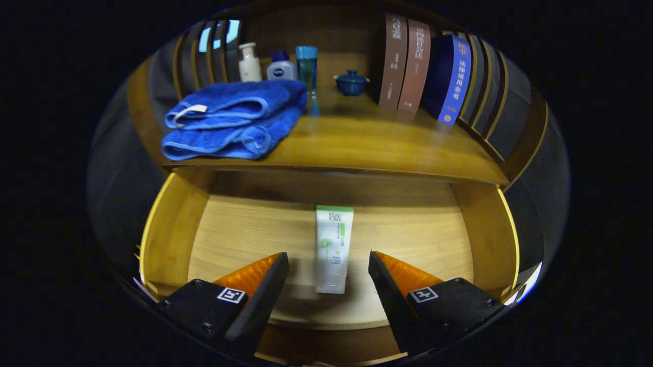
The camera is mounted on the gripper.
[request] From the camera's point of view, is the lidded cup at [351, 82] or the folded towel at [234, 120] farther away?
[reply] The lidded cup
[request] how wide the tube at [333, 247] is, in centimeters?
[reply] 4.3 centimeters
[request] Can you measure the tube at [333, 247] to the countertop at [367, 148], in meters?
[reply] 0.148 meters
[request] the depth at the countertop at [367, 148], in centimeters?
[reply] 16.8 centimeters
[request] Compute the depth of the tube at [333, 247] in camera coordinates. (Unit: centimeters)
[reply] 20.9 centimeters
